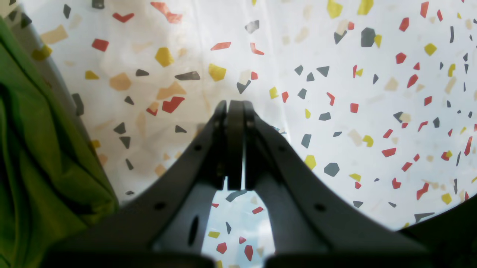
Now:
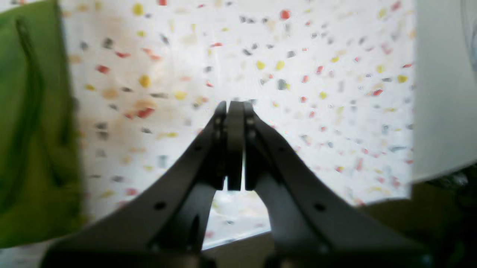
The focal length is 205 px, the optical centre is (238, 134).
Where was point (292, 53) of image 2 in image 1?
out of view
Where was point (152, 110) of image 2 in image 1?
[182, 101]
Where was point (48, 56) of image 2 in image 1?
[29, 41]
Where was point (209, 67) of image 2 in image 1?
[256, 26]
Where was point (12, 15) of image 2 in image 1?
out of view
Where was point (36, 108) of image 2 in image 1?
[34, 117]
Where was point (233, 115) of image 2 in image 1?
on the gripper
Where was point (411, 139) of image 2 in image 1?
out of view
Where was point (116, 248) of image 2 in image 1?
on the gripper
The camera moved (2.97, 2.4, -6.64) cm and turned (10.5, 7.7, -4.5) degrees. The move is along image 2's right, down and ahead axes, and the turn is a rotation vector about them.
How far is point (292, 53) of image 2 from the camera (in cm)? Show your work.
In image 1: out of view, so can't triangulate
Depth by eye ≈ 25.2 cm
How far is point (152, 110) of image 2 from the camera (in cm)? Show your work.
In image 1: (182, 101)
Lens distortion: small
Without the rotation = (182, 101) rotated by (-10.5, -7.7, 4.5) degrees = (154, 133)
Disparity in y = 133 - 110 = 23 px
Pixels from centre = 133 - 134 = -1 px
Depth = (focal length * move down - pixels from centre * move ahead) / disparity = (205 * 2.4 - (-1) * (-6.64)) / 23 = (492 - 6.64) / 23 = 485.36 / 23 = 21.1 cm
